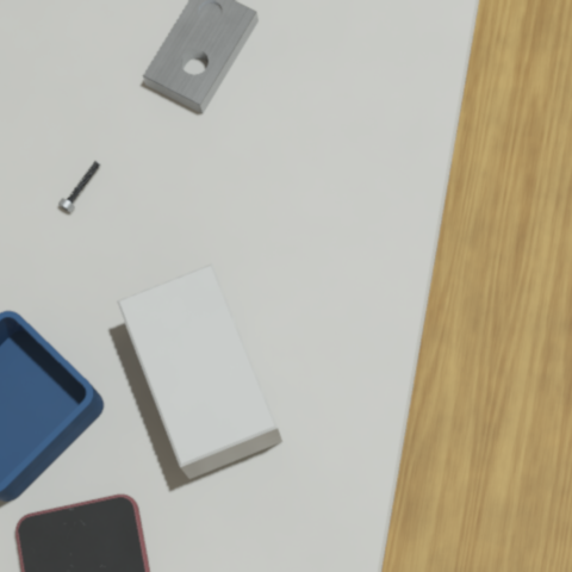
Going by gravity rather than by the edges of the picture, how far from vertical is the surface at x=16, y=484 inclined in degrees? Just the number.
1
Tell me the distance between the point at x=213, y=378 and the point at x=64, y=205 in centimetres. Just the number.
15.3
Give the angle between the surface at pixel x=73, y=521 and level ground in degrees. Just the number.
0
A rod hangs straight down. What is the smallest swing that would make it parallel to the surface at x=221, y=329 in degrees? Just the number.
90
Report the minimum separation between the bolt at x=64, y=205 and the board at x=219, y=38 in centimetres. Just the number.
5.8
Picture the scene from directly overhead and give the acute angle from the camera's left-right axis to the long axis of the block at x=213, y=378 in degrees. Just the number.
68
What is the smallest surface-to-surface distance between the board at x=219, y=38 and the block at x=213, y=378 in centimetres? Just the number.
10.9
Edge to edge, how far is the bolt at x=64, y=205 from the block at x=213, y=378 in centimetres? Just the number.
7.5
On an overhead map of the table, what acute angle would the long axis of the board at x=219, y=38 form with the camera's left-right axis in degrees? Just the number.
61
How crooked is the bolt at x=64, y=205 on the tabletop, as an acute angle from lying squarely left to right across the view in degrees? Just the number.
56
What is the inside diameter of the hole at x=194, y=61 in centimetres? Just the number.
1.7
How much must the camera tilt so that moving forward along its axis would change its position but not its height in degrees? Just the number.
75
